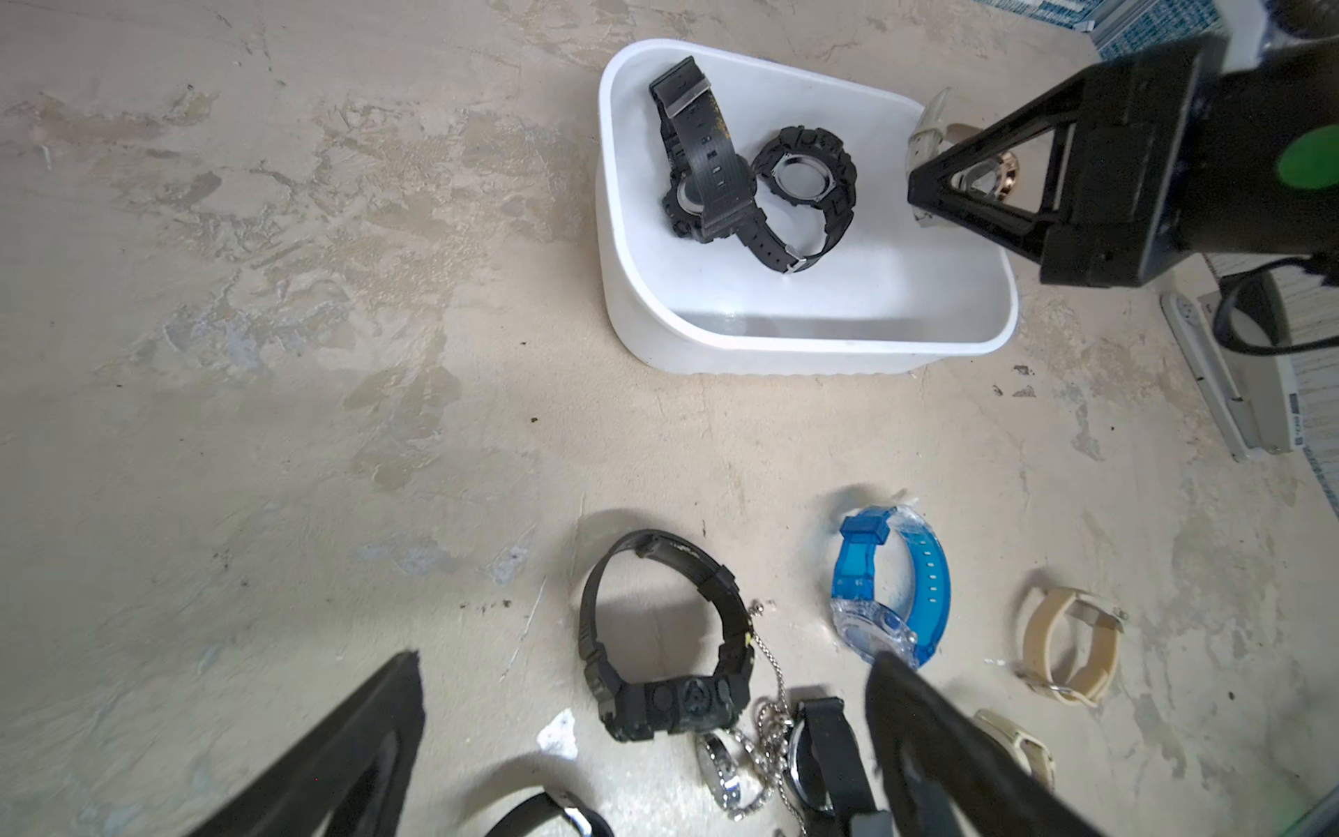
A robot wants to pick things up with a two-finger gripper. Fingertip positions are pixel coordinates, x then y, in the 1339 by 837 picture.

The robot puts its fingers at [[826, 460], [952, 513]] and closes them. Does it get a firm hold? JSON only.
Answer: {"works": false, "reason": "misses"}

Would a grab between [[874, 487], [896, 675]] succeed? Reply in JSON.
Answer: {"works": true}

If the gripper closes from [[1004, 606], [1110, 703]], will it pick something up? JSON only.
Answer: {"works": true}

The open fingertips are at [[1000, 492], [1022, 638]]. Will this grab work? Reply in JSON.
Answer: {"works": false, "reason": "finger_hits_object"}

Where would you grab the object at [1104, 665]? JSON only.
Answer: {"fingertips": [[1045, 569], [1071, 725]]}

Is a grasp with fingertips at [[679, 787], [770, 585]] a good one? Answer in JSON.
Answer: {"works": false, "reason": "slips"}

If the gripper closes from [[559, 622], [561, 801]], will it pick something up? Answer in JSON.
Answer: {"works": false, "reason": "misses"}

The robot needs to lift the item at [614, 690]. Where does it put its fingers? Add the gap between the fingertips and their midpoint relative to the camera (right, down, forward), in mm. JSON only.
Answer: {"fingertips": [[636, 761], [683, 520]], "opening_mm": 90, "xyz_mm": [7, 90, 200]}

